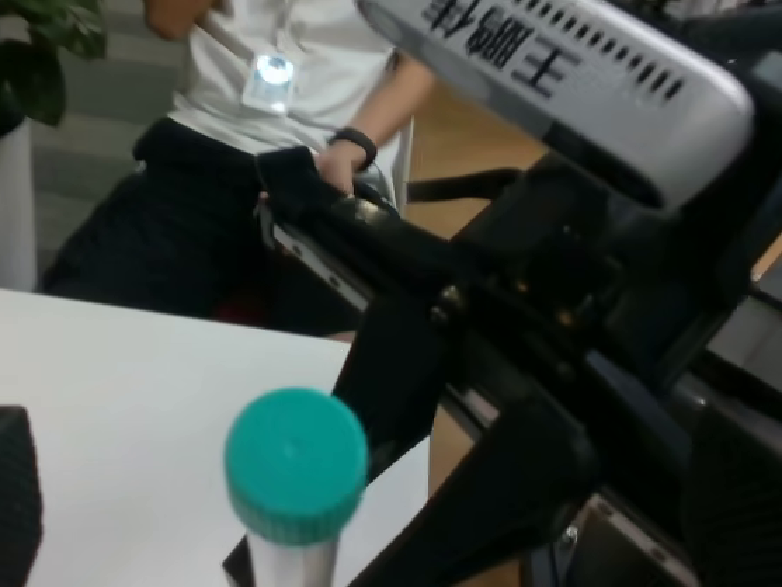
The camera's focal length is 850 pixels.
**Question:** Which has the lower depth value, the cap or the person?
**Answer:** the cap

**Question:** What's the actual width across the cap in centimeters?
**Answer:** approx. 2.0 centimetres

